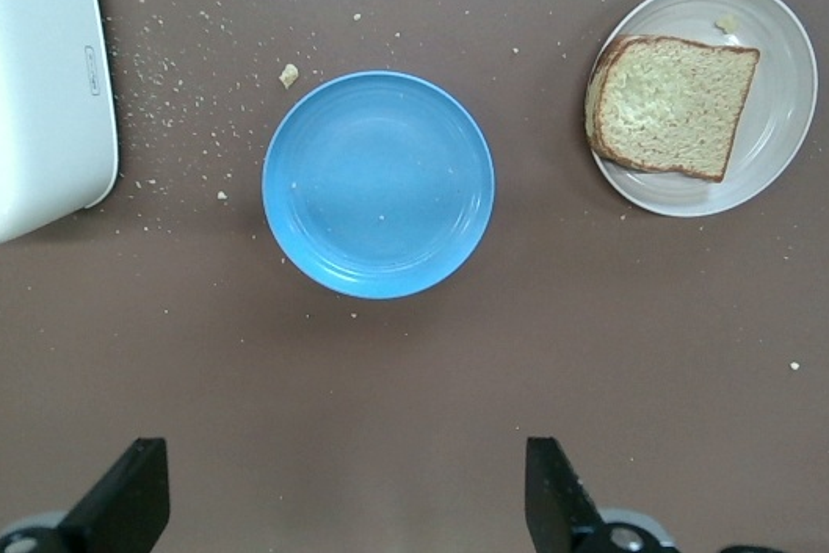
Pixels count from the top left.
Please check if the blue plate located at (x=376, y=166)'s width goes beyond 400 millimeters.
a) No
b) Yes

a)

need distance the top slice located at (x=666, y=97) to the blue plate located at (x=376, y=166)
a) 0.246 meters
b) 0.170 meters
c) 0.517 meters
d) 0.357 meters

a)

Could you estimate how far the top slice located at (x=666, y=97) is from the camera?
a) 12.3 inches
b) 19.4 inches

b)

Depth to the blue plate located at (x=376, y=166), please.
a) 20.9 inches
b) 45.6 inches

a)

